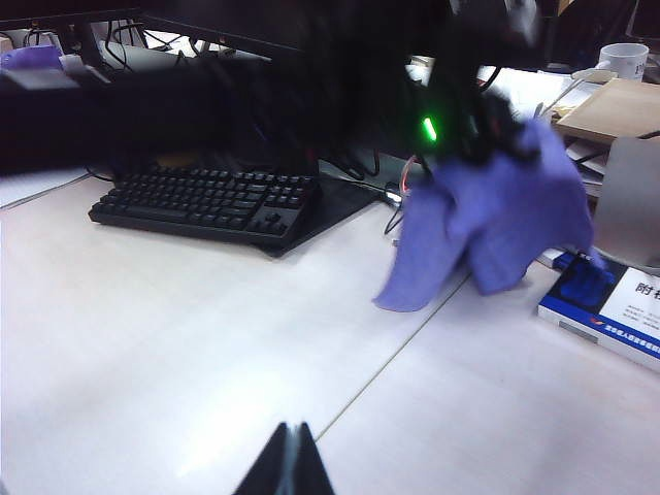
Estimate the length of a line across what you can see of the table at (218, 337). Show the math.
Actual size ≈ 65.4 cm
Edges: (7, 337), (571, 337)
Size in the image = 571 − 7 = 564 px
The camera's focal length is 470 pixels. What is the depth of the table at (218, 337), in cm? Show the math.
Depth = focal length × actual size / size in the image = 470 × 65.4 / 564 = 54.5 cm
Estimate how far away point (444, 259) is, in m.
0.470
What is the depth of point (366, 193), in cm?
75.3
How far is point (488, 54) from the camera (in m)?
0.353
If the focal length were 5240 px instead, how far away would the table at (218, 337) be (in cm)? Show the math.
Depth = focal length × actual size / size in the image = 5240 × 65.4 / 564 = 607.6 cm
